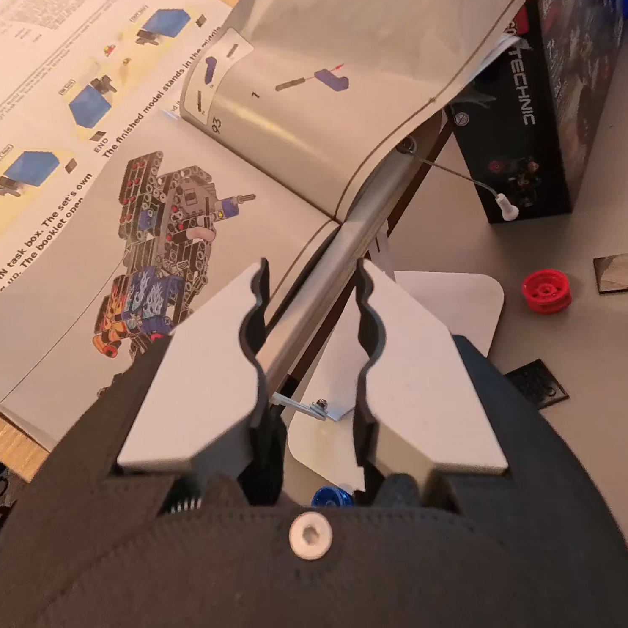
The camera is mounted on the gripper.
the book stand at (325, 284) observed depth - 181 mm
the grey table at (610, 399) compared to the surface at (216, 401), nearer - The surface at (216, 401)
camera range to the surface at (226, 449) - 68 mm
farther from camera (the surface at (212, 401) vs the surface at (437, 295)) - The surface at (437, 295)
the surface at (371, 192) vs the surface at (363, 435) farther - The surface at (371, 192)
the grey table at (610, 399) to the book stand at (325, 284) straight line - 206 mm
the surface at (216, 401) to the surface at (371, 192) dist - 154 mm
the surface at (330, 480) z distance from camera - 311 mm
